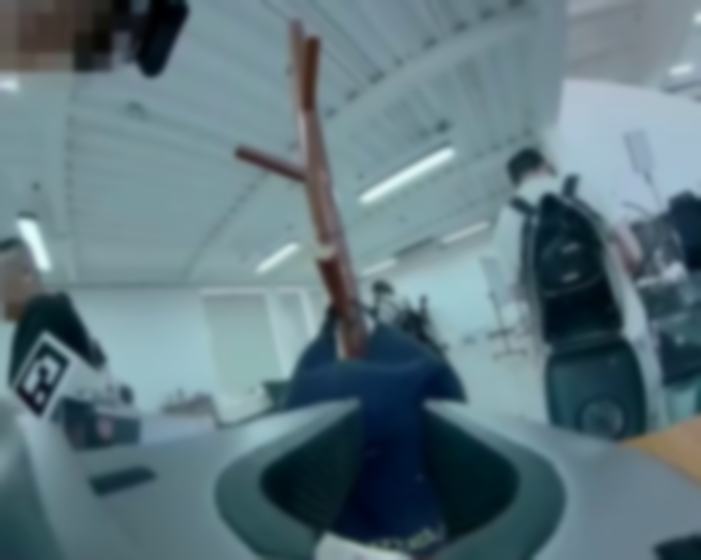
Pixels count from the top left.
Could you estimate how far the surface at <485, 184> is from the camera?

3.82 m.

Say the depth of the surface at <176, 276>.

4.31 m.

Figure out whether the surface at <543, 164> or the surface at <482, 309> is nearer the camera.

The surface at <543, 164>.

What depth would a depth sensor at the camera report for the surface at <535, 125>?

2.27 m.

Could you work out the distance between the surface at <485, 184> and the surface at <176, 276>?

6.05 m.

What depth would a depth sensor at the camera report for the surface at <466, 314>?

6.16 m.

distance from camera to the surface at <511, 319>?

5.36 m.

